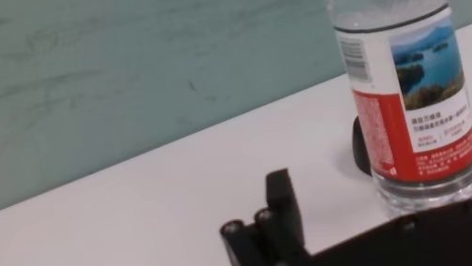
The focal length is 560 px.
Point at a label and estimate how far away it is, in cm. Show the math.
Location: (404, 66)
Edge pixels: (394, 26), (427, 180)
Size in pixels = sqrt((427 - 394)^2 + (180 - 26)^2) = 157 px
Real size: about 8.7 cm
Depth = focal length * real size / size in pixels = 560 * 8.7 / 157 = 31.0 cm
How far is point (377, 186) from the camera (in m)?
0.335
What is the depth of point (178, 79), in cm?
56.0
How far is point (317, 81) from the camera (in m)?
0.617
